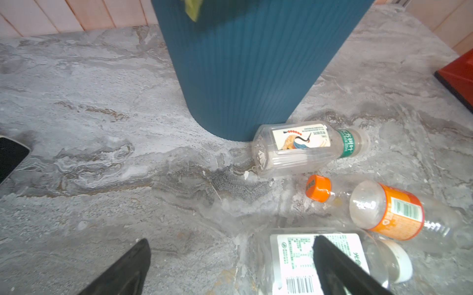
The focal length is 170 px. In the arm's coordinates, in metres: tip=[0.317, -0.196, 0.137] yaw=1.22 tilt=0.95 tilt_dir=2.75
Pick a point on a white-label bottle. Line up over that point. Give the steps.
White-label bottle: at (297, 260)
Spot straight below the gripper: (223, 246)
Offset right in the image ≈ 0.074 m
Offset up in the image ≈ -0.012 m
Image right, in the arm's axes = (cos(yaw), sin(yaw)) = (cos(1.22), sin(1.22)) = (0.344, 0.939)
Image up, in the arm's axes = (-sin(yaw), cos(yaw)) = (-0.939, 0.344)
Move = offset right · image right + offset up · image up = 0.074 · (0.344, 0.939) + (-0.012) · (-0.939, 0.344) = (0.037, 0.065) m
Goal = tip + move = (0.317, -0.196) + (0.037, 0.065) = (0.354, -0.131) m
Length of the move = √(0.037² + 0.065²) = 0.075 m
Already lined up (within 0.02 m)? 0.075 ≥ 0.02, so no
